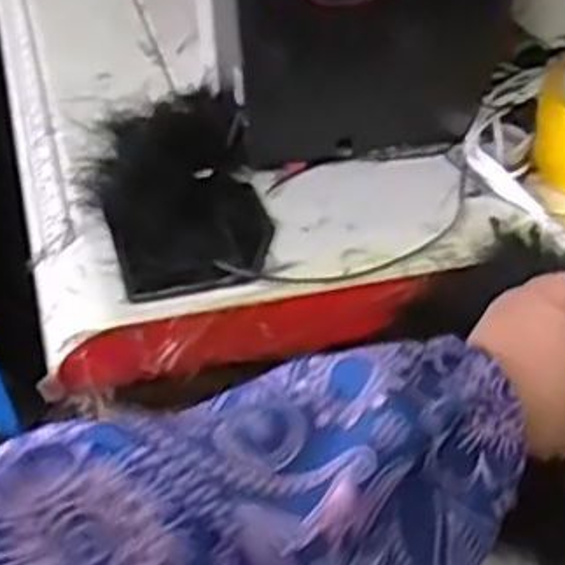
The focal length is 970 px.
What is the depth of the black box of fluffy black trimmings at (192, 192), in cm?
62.2
